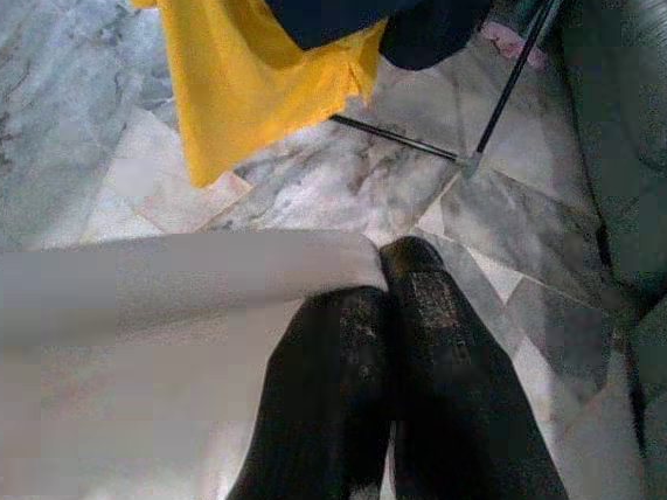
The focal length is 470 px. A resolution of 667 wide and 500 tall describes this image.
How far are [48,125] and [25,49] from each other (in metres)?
0.25

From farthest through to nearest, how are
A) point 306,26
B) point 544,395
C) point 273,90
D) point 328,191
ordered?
point 328,191 > point 544,395 > point 273,90 > point 306,26

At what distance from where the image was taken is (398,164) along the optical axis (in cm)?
111.2

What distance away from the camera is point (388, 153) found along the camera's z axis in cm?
112.6

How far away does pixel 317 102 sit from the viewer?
0.76m

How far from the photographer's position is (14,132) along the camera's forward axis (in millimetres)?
920

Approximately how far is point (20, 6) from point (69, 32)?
0.14 metres

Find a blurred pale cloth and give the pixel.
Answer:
[141, 323]

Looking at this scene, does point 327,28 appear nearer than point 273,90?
Yes

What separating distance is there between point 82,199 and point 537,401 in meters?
0.91

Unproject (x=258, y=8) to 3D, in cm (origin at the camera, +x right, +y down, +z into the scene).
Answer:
(-8.6, -28.0, 54.4)

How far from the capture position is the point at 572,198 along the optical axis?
1.19m

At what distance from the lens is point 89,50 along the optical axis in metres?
1.09

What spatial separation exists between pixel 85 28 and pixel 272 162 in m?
0.59

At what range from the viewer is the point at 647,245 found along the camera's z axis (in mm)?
940

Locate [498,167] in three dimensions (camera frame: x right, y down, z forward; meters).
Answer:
(0.420, -0.209, 1.190)

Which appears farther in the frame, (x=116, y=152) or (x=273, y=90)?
(x=116, y=152)

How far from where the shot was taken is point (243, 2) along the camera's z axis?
0.52 m
